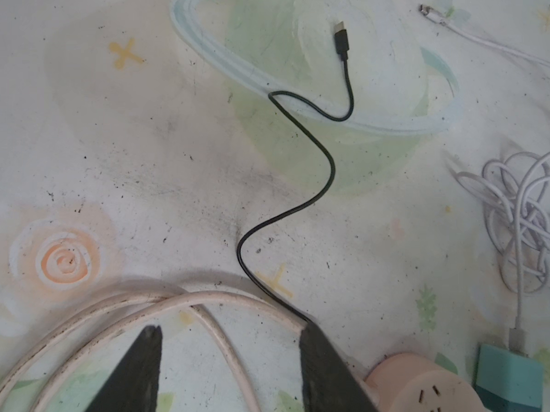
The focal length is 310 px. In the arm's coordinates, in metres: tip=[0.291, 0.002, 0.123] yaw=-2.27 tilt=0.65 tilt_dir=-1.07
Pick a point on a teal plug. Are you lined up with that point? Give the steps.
Teal plug: at (508, 386)
Going straight down, the gripper lands at: (187, 273)
Gap right in the picture ≈ 0.249 m
Gap up in the picture ≈ -0.089 m
Picture right, in the arm's axes = (cos(yaw), sin(yaw)) = (cos(-2.27), sin(-2.27)) = (-0.644, -0.765)
Picture up, in the arm's axes = (-sin(yaw), cos(yaw)) = (0.765, -0.644)
Move = gap right × picture right + gap up × picture up = 0.249 × (-0.644, -0.765) + (-0.089) × (0.765, -0.644) = (-0.228, -0.133) m
Target = tip + move = (0.291, 0.002) + (-0.228, -0.133) = (0.063, -0.131) m
Distance to move = √((-0.228)² + (-0.133)²) = 0.264 m
Lined up (within 0.02 m)? 0.264 ≥ 0.02, so no
